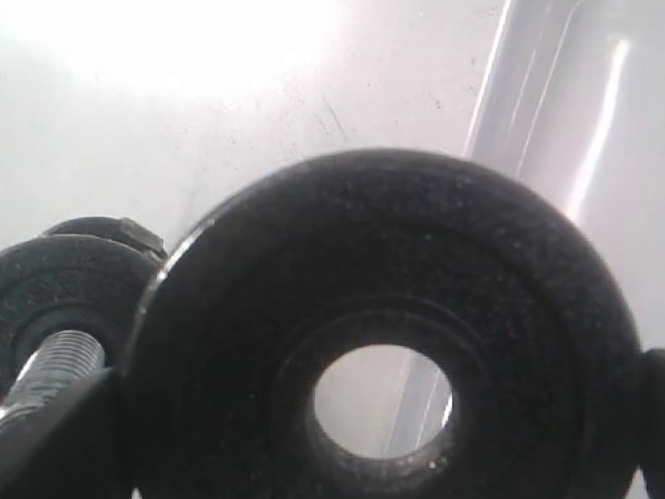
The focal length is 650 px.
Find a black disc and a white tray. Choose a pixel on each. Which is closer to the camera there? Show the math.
Black disc: pixel (420, 252), depth ≈ 10.3 cm
White tray: pixel (637, 104), depth ≈ 21.2 cm
Compare the depths: 10.3 < 21.2
Answer: black disc
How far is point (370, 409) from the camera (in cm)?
29.4
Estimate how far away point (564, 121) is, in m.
0.229
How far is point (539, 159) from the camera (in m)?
0.236
